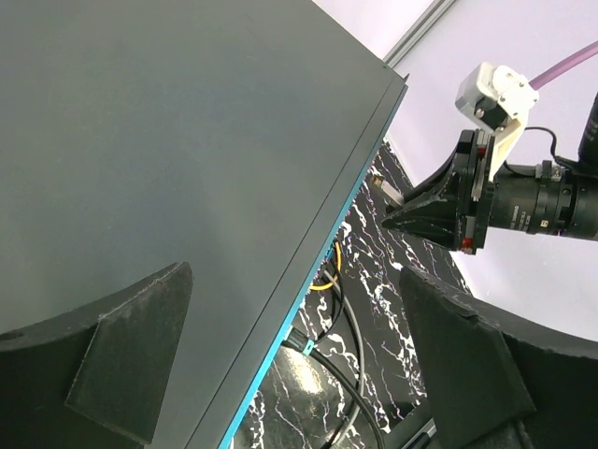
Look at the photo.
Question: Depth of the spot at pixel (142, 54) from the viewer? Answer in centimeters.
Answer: The camera is 26.3 cm from the spot at pixel (142, 54).

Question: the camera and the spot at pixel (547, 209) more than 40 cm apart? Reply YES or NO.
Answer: NO

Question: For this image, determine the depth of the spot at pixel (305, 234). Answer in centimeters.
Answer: Roughly 26.9 cm from the viewpoint.

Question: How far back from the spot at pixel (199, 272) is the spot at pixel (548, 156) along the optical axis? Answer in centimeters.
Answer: I'd say 48.5 cm.

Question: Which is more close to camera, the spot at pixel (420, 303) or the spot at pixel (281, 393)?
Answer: Closer: the spot at pixel (420, 303)

